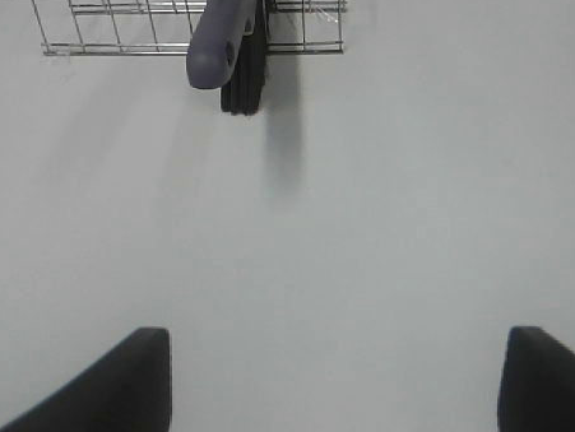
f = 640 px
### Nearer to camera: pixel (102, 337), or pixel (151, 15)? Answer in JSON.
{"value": "pixel (102, 337)"}

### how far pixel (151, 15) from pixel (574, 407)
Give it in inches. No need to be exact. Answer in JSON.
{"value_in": 25}

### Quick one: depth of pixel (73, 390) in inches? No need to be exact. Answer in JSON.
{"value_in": 4}

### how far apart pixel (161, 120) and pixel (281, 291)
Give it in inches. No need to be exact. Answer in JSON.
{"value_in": 9}

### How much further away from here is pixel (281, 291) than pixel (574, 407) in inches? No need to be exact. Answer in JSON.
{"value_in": 14}

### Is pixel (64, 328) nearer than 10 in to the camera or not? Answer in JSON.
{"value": false}

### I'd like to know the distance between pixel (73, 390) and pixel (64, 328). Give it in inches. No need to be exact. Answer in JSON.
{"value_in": 14}

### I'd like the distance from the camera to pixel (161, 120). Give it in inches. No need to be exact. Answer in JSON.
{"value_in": 23}

